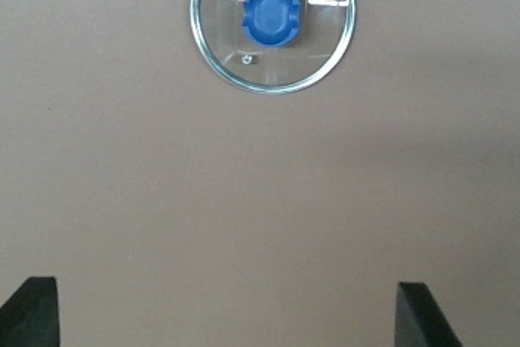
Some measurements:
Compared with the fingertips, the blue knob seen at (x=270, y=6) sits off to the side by 1.6 centimetres right.
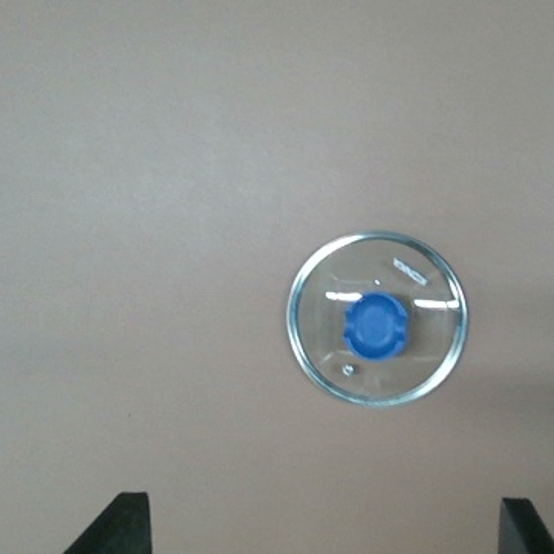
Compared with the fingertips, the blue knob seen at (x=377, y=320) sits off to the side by 2.2 centimetres right.
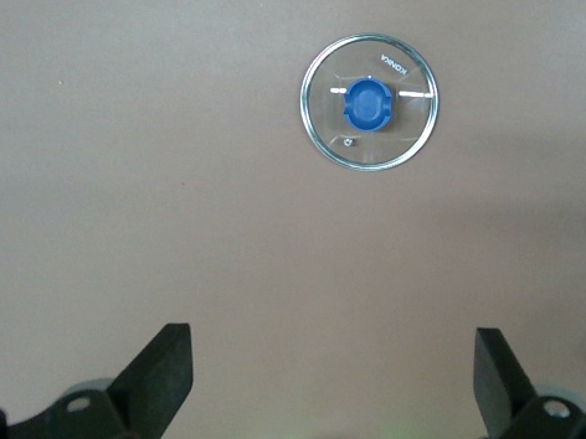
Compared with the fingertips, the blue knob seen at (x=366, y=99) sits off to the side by 1.3 centimetres right.
